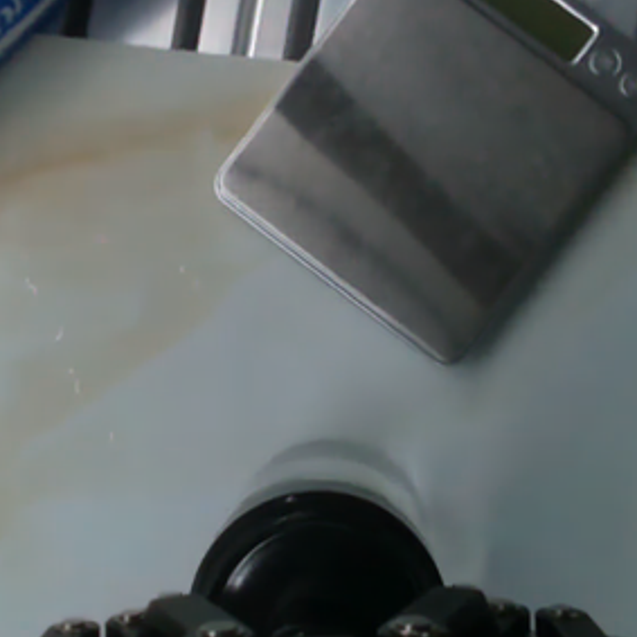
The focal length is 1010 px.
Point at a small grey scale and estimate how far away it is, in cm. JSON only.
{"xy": [458, 118], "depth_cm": 34.0}
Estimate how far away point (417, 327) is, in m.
0.340
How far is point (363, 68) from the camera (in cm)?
34.1
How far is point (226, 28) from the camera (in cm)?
35.9
